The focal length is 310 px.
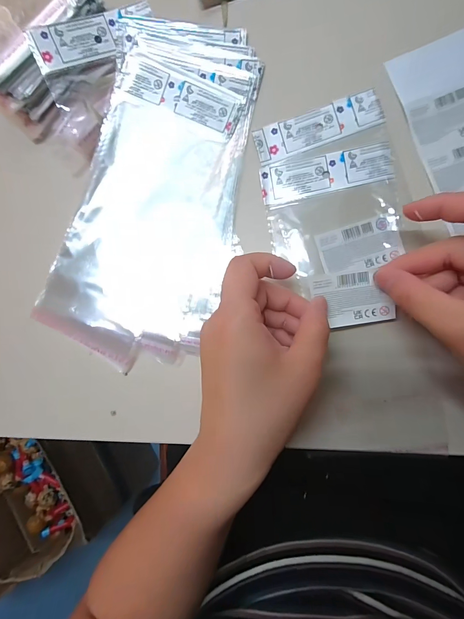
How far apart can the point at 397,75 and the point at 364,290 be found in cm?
16.9

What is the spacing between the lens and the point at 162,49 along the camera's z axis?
24.6 centimetres

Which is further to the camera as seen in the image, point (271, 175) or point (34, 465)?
point (34, 465)

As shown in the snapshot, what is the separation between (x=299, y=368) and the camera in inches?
6.99

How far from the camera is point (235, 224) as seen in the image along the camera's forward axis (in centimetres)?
25.1

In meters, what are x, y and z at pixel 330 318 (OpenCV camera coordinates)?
(0.071, 0.007, 0.221)

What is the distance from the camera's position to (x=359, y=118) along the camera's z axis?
0.238 meters

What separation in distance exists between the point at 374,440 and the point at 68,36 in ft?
1.279

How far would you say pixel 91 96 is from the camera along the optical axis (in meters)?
0.255

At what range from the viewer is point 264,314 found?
0.223 meters

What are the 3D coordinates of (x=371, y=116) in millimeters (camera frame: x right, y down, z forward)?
(107, -148, 236)

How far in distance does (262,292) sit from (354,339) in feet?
0.281

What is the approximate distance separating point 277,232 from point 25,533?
100.3cm

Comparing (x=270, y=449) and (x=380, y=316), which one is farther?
(x=380, y=316)

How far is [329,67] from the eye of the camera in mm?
392

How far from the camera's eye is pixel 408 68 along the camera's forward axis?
9.26 inches

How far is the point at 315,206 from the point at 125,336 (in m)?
0.188

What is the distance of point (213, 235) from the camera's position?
9.93 inches

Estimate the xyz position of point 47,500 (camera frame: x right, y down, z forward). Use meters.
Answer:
(-0.471, 0.486, 0.784)

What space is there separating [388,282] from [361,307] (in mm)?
27

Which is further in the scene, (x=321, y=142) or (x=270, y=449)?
(x=321, y=142)

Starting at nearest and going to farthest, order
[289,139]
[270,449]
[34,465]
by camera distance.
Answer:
1. [270,449]
2. [289,139]
3. [34,465]

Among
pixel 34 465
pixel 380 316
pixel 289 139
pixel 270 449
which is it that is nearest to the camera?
pixel 270 449
